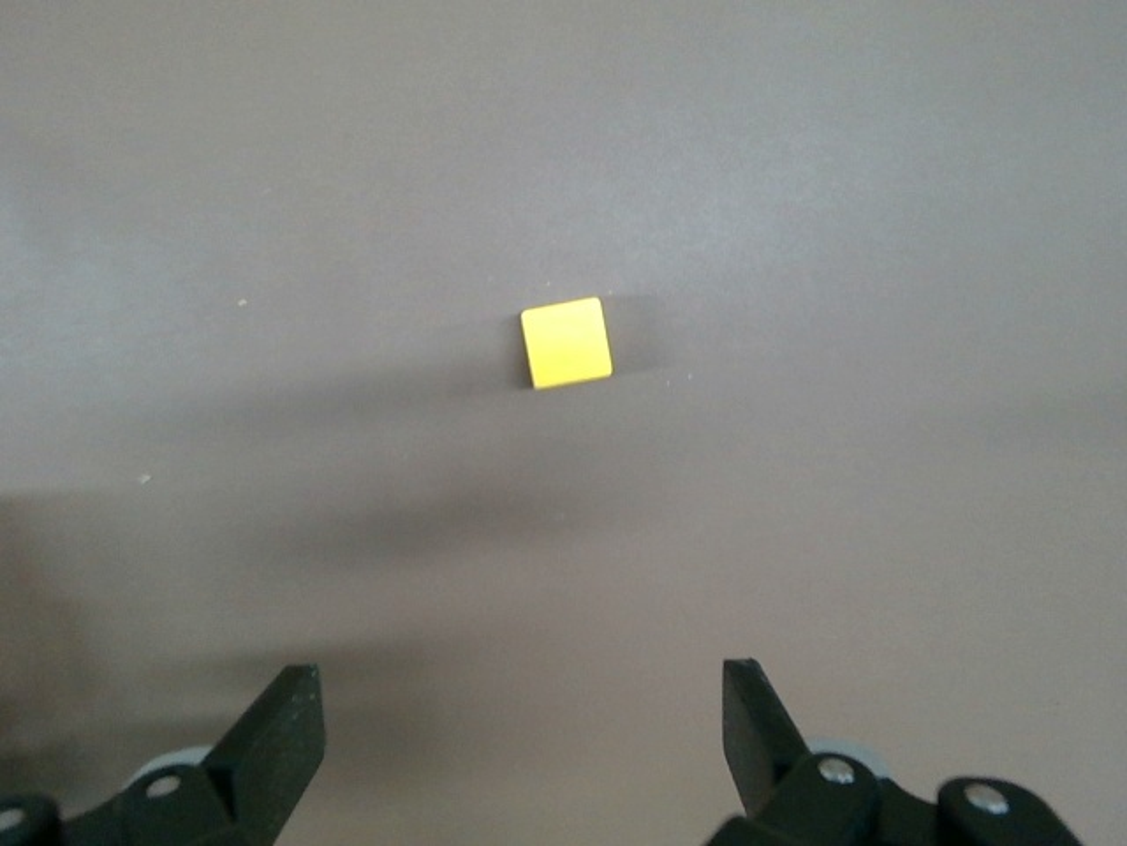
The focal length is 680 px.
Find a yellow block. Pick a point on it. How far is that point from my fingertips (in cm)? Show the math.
Where the fingertips would meet: pixel (523, 674), depth ≈ 16.4 cm
Yellow block: pixel (566, 333), depth ≈ 43.2 cm
Forward = object depth - fingertip depth = 43.2 - 16.4 = 26.8 cm
Right of the fingertips ≈ 1.0 cm
Down from the fingertips ≈ -11.8 cm
Total distance = √(forward² + right² + down²) = √(26.8² + 1.0² + (-11.8)²) = 29.3 cm
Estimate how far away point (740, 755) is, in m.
0.132
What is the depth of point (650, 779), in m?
0.533
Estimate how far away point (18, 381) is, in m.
0.484
